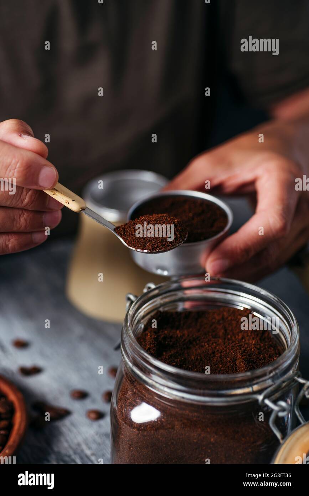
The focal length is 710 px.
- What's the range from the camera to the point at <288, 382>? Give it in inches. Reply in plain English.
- I'd estimate 15.6 inches.
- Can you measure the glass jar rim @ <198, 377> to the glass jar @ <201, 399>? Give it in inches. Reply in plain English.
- I'd say 0.6 inches.
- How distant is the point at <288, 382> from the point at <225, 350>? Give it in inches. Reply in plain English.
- They're about 1.6 inches apart.
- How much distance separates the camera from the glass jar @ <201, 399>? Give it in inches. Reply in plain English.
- It's about 15.0 inches away.
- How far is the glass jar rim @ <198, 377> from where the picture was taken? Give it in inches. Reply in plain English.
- It's 14.8 inches away.
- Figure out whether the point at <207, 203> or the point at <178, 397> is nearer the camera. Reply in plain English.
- That's the point at <178, 397>.
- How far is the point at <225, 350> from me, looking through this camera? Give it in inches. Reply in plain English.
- The camera is 16.4 inches from the point at <225, 350>.
